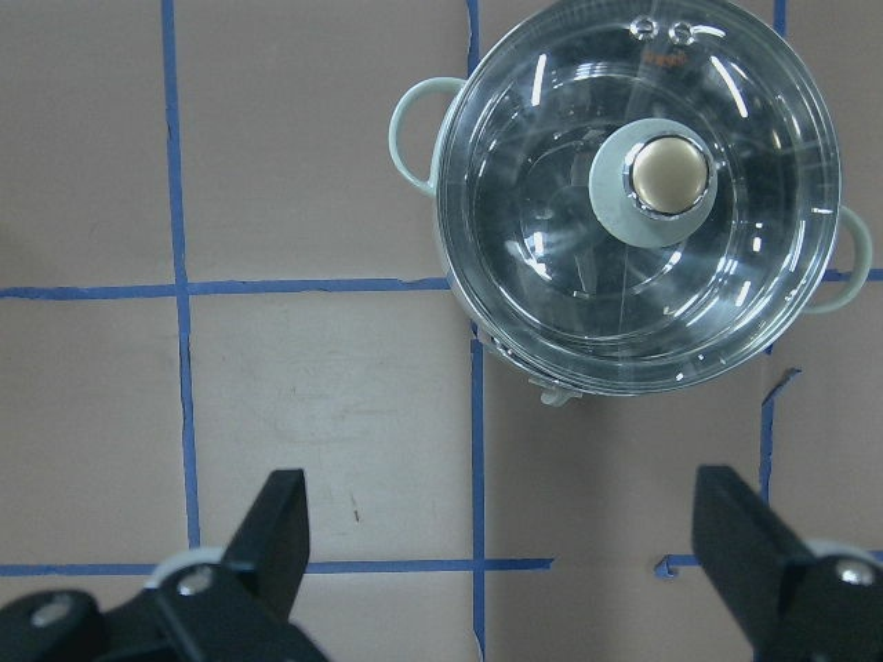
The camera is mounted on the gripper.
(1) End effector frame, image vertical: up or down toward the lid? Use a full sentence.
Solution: Aiming the end effector at the lid requires, in the camera image, a move up.
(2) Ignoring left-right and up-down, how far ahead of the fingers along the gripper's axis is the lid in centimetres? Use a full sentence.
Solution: The axial distance from the jaws to the lid is 18.6 cm.
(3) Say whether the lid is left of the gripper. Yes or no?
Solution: No.
